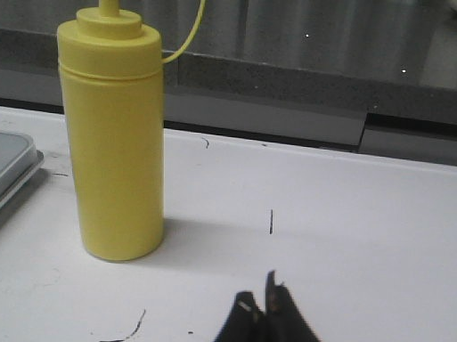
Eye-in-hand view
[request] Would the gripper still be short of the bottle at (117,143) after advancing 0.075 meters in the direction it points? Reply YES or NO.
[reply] YES.
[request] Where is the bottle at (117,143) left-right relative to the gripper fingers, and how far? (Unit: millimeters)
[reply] Probably 92 millimeters left.
